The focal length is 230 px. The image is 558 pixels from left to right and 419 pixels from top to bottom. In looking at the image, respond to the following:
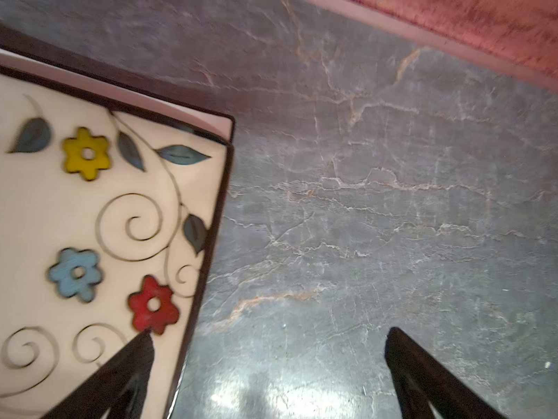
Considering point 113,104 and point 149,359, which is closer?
point 149,359

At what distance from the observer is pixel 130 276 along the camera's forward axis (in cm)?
17.1

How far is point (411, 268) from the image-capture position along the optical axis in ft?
0.792

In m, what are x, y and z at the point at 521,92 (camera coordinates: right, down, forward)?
(0.263, -0.119, 0.266)

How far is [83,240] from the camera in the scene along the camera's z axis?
0.542 ft

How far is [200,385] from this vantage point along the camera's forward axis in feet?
0.665

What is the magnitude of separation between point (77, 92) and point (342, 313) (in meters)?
0.273

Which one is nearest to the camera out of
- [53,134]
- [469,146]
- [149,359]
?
[149,359]

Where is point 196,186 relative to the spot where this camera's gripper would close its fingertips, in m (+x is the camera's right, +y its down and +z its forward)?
(-0.058, -0.067, 0.083)

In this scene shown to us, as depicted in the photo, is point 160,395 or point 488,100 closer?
point 160,395

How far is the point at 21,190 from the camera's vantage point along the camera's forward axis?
157 mm

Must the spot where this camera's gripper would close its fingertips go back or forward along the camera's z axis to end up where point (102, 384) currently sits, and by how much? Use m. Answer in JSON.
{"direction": "back", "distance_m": 0.028}

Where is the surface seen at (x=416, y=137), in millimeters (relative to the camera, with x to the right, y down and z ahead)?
(137, -68, 242)

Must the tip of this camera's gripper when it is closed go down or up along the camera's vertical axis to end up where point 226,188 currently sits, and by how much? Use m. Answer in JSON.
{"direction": "up", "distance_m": 0.066}

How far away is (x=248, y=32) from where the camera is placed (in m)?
0.209

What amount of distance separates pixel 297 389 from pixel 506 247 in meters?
0.259

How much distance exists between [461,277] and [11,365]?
15.18 inches

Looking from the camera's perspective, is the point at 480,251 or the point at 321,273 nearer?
the point at 321,273

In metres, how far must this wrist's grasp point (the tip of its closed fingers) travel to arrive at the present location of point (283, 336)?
0.136

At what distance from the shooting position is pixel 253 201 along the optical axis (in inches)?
8.30

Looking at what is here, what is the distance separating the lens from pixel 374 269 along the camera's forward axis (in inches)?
9.20

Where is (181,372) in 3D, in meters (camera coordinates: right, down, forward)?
(-0.071, 0.110, 0.168)

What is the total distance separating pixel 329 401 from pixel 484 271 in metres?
0.203

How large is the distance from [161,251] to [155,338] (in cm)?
5.9

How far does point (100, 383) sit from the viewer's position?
6.6 cm

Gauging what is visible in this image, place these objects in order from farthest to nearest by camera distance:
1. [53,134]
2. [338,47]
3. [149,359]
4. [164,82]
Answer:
[338,47] > [164,82] > [53,134] > [149,359]

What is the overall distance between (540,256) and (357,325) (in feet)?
0.730
